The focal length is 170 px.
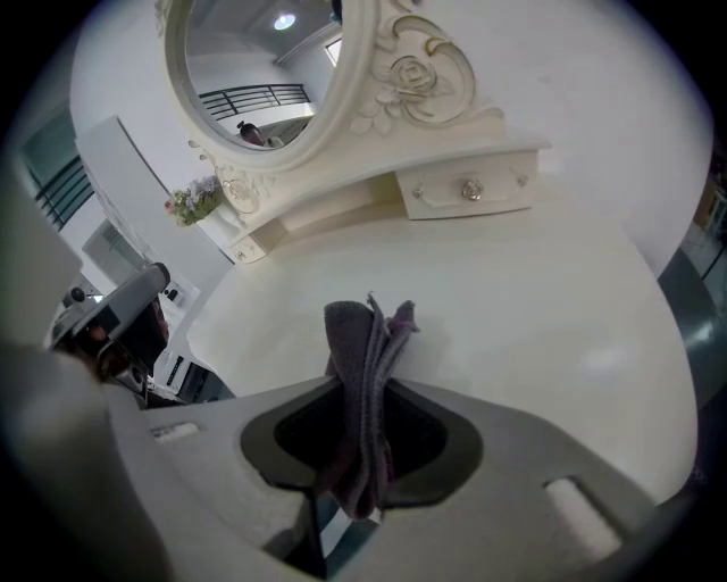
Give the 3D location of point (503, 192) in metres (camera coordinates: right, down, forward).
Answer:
(0.157, -0.112, 0.146)

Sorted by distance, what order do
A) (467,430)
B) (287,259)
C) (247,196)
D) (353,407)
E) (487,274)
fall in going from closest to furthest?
1. (467,430)
2. (353,407)
3. (487,274)
4. (287,259)
5. (247,196)

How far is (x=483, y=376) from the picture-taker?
0.096m

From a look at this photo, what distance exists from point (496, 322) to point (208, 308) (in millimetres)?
695

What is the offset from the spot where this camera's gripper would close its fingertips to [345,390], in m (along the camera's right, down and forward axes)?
(-0.004, 0.005, -0.016)

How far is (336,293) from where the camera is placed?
0.692 feet

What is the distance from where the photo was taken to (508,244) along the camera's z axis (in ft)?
0.477

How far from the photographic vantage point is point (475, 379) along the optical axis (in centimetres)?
9.8

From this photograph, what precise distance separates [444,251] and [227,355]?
0.363 meters

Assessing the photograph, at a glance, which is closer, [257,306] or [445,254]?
[445,254]

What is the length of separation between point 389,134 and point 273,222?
372mm

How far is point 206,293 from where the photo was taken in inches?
28.76

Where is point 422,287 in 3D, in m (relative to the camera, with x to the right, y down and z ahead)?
(0.056, -0.004, 0.164)

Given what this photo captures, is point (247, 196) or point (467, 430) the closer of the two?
point (467, 430)

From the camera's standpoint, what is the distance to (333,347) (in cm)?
10.1

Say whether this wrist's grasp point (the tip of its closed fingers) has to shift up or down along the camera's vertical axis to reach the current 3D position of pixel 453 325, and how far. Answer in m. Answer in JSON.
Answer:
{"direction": "up", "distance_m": 0.025}

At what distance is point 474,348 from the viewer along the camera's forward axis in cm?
11.0

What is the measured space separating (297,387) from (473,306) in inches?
5.57

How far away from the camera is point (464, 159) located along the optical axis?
13.7 centimetres

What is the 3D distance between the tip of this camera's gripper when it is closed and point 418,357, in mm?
52

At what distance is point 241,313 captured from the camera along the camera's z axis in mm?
300

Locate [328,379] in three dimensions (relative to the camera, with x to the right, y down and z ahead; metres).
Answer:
(-0.021, 0.052, 0.094)

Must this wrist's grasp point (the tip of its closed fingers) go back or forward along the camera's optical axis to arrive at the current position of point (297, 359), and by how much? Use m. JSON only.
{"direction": "forward", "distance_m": 0.067}

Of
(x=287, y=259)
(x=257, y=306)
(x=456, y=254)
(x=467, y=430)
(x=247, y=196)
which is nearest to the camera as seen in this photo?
(x=467, y=430)

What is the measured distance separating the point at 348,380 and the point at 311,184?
401 mm

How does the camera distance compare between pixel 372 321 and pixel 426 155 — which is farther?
pixel 426 155

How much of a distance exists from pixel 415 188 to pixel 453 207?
54 mm
